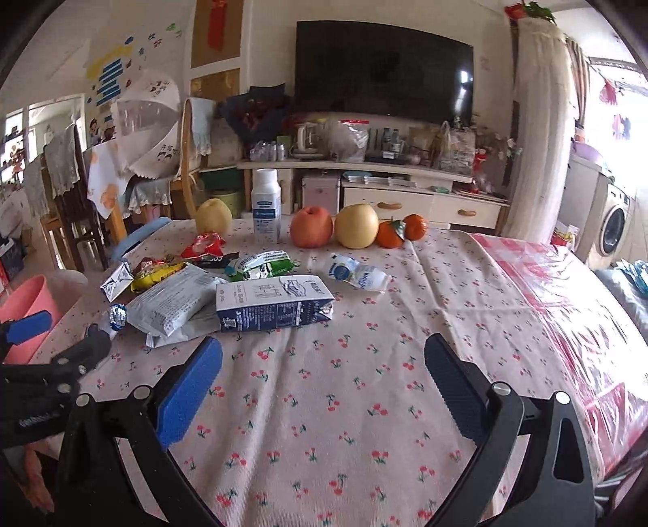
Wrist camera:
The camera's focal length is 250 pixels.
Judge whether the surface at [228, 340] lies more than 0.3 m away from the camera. No.
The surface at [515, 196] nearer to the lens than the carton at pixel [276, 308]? No.
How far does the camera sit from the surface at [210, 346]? 9.7 cm.
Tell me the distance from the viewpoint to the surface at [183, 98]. 102.4 cm.
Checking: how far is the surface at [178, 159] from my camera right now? 122.5 cm.
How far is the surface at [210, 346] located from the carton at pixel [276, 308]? 16.0 cm.
